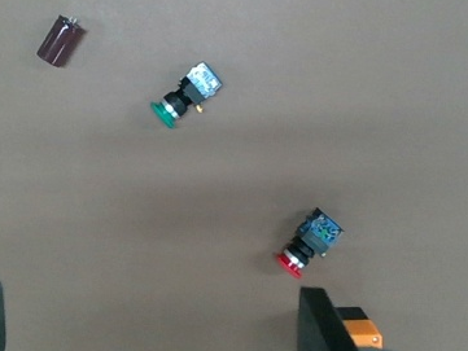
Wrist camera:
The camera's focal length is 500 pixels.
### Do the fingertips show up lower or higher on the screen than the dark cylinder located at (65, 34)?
lower

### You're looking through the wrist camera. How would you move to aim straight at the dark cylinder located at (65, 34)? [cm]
left by 11.9; up by 10.2

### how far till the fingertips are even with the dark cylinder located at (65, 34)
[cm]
39.6

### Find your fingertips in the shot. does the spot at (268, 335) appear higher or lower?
lower

